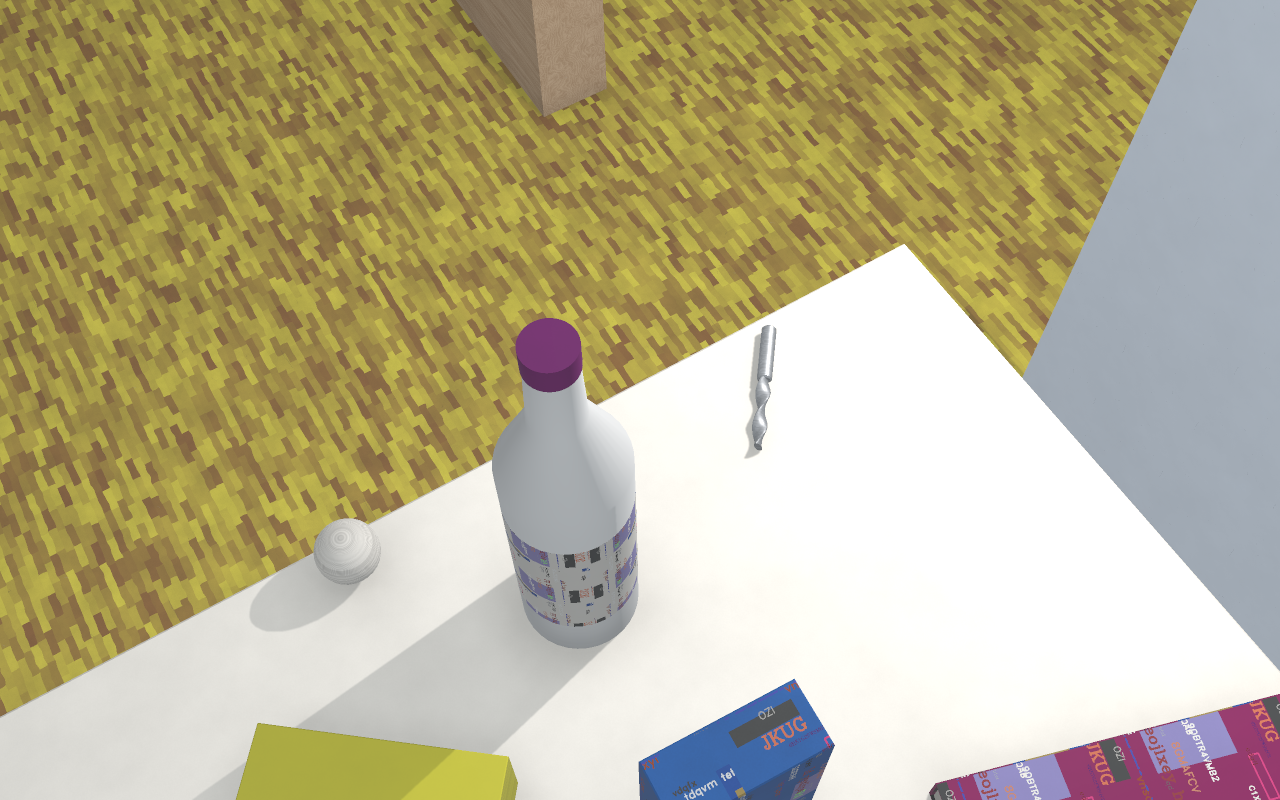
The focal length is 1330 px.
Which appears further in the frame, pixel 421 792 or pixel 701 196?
pixel 701 196

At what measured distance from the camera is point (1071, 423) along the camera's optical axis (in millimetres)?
1404

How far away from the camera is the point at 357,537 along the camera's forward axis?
84.4cm

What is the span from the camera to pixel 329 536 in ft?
2.77

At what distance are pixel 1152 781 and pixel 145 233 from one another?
1653 millimetres

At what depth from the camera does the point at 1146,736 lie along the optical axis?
79.2 centimetres

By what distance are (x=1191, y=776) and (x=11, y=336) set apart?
1.67m

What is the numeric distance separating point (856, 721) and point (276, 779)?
1.140 feet

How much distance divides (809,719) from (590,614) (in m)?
0.19

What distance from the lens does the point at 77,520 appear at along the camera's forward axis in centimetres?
174.0

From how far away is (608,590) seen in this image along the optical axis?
77.9 cm

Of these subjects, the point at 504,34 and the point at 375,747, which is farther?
the point at 504,34

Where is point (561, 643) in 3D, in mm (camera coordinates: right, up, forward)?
(-50, -155, 844)

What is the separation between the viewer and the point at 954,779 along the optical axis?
78.2 centimetres

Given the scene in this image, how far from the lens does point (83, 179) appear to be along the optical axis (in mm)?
2029

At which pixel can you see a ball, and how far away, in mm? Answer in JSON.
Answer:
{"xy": [347, 551], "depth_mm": 839}

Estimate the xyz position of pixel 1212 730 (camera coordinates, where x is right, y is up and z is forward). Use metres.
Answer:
(0.343, -0.198, 0.794)

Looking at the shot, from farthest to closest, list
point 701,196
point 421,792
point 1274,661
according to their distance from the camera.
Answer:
point 701,196, point 1274,661, point 421,792
